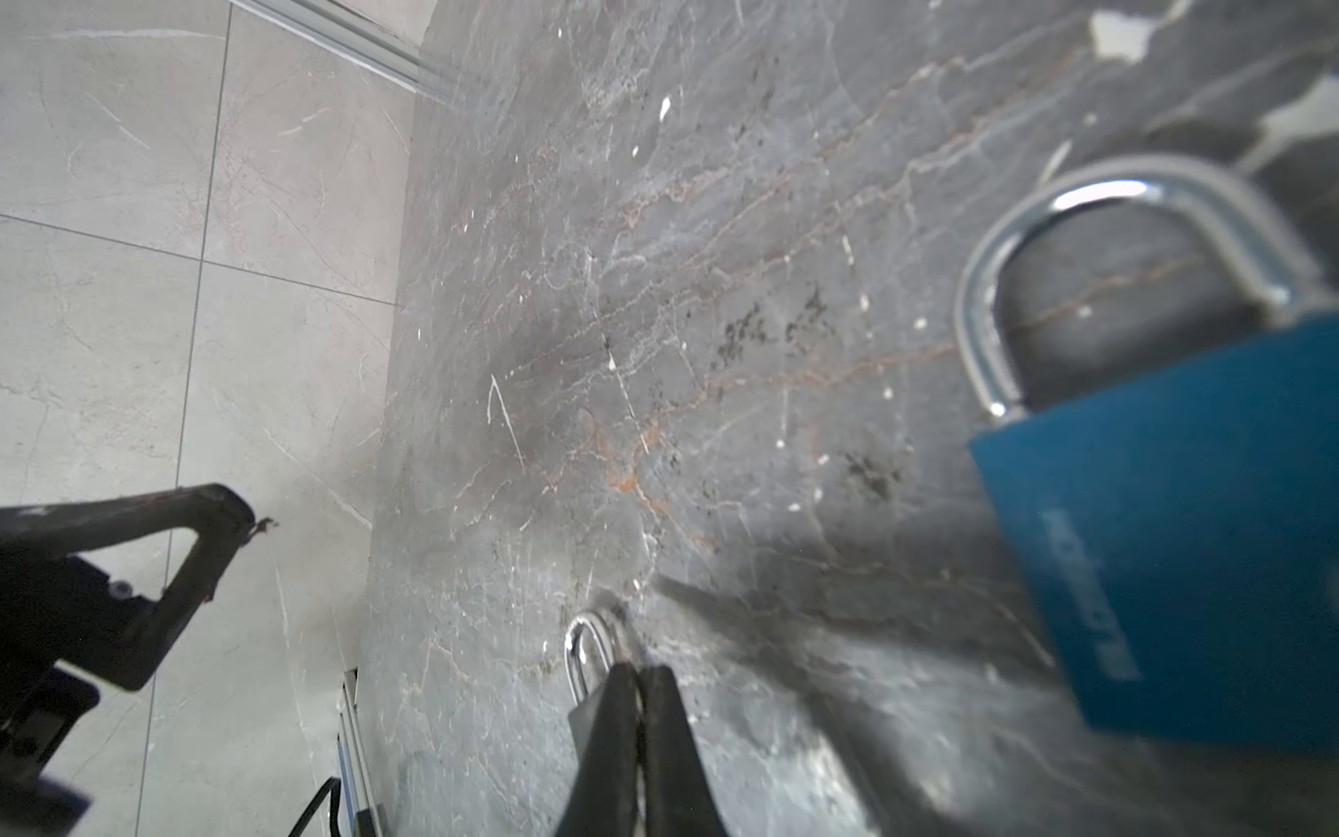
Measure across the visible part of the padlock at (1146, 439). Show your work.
Physical size ≈ 6.2 cm
Edge pixels: (1146, 155), (1146, 733)
Size in the image = 733 − 155 = 578 px
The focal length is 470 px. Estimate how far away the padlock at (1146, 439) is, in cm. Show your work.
Distance from the camera = focal length × physical size ÷ size in the image = 470 × 6.2 ÷ 578 = 5.0 cm
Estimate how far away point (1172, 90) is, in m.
0.061
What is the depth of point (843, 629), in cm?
9.0
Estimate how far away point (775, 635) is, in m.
0.102
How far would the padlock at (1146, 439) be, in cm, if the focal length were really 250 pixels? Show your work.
Distance from the camera = focal length × physical size ÷ size in the image = 250 × 6.2 ÷ 578 = 2.7 cm
